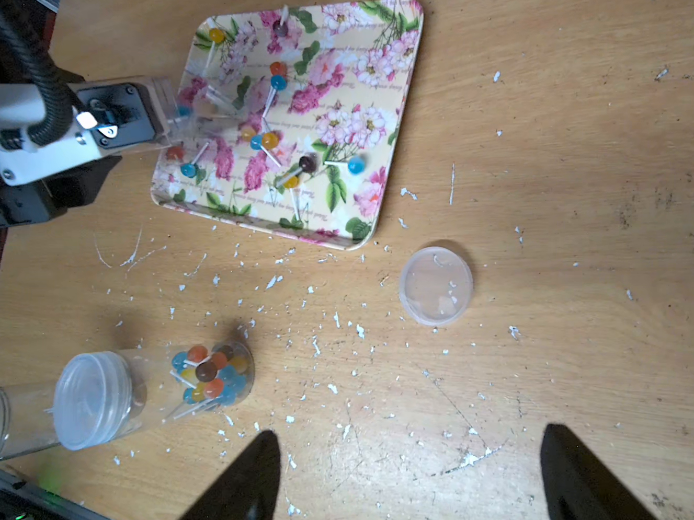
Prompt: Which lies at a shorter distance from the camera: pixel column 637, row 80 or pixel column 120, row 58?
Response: pixel column 637, row 80

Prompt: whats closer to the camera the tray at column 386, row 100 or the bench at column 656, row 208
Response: the bench

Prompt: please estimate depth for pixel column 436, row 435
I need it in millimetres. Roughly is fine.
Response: approx. 248 millimeters

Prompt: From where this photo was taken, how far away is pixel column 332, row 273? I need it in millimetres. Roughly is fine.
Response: approx. 313 millimeters

